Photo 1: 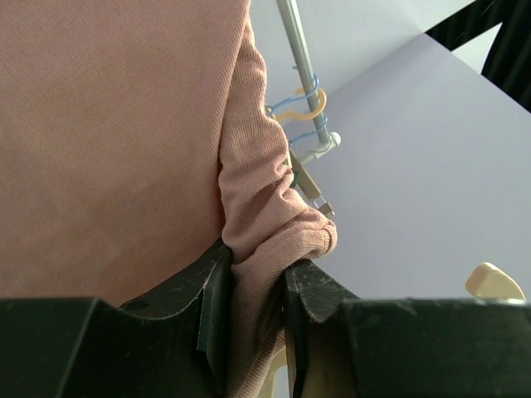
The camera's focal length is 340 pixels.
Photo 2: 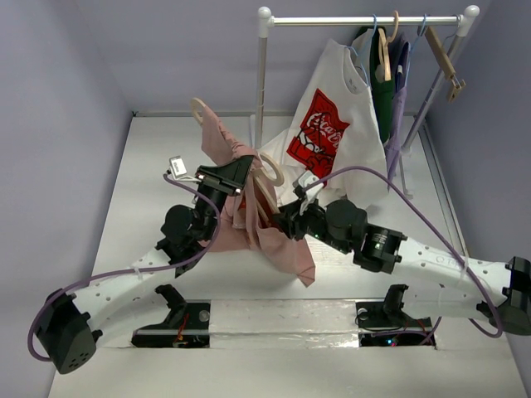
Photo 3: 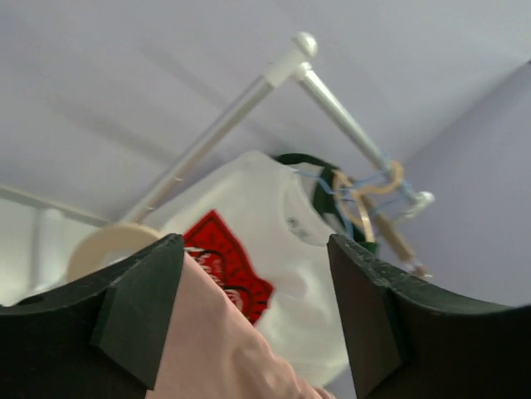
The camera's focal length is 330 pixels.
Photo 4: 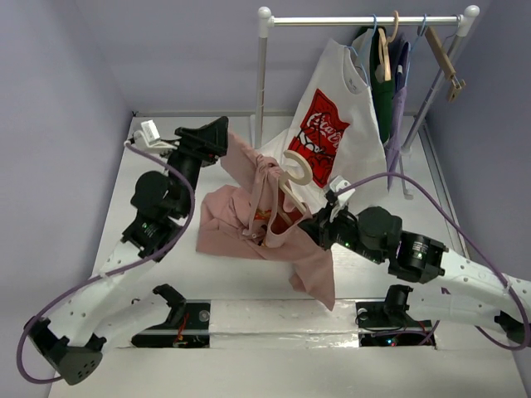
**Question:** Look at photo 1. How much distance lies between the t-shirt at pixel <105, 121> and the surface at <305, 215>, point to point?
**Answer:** around 7.8 cm

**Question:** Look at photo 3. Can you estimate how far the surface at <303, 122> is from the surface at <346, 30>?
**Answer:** around 19.6 cm

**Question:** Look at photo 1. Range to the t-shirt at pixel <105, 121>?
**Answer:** around 12.2 cm

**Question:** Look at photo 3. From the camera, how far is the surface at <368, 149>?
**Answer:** around 49.4 cm

